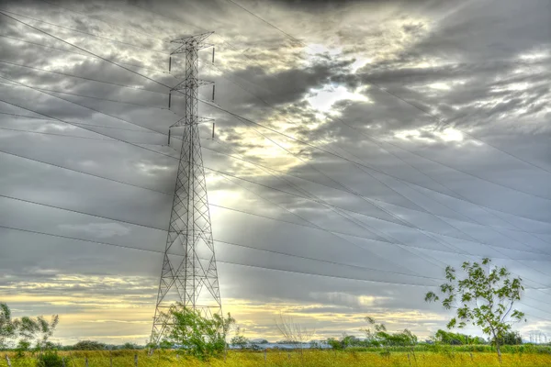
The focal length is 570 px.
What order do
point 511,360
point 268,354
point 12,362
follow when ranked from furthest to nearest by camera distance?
point 511,360
point 268,354
point 12,362

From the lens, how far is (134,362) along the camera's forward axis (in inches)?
1120

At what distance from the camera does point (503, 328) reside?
40.1m

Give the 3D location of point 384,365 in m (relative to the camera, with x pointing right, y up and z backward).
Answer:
(6.53, -10.94, -34.12)

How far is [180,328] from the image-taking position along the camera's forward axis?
29.1m

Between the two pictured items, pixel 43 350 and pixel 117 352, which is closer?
pixel 43 350

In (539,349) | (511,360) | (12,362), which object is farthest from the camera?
(539,349)

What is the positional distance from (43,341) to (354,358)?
18.1 meters

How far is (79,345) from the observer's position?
40781 mm

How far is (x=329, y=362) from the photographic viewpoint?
104 ft

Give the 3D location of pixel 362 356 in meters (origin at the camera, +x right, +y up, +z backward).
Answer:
(5.53, -11.04, -36.25)

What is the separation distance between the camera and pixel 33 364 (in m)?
28.9

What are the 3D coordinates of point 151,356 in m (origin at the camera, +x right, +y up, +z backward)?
(-6.27, -8.79, -28.88)

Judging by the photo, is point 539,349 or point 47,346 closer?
point 47,346

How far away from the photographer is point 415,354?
40562mm

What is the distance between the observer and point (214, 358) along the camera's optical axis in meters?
29.2

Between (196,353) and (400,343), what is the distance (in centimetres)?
1671

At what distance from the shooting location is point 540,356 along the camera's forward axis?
150ft

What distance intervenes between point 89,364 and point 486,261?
28.8 m

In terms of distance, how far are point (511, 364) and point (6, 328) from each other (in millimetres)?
32501

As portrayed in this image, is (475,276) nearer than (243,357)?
No

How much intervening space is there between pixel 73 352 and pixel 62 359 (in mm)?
7994

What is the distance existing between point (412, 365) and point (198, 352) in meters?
14.1
